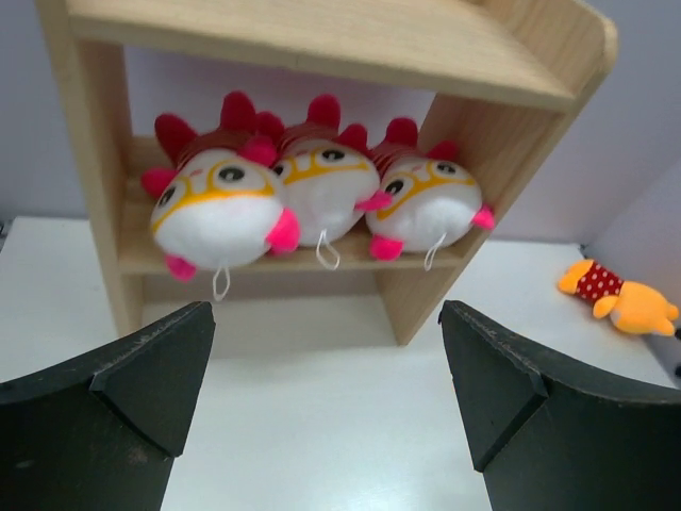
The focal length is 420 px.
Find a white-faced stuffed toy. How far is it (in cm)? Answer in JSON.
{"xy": [220, 213], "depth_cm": 33.3}
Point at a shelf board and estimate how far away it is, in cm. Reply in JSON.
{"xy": [433, 45], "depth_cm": 33.4}
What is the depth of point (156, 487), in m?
0.10
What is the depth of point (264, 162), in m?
0.40
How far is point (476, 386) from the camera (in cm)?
11.2
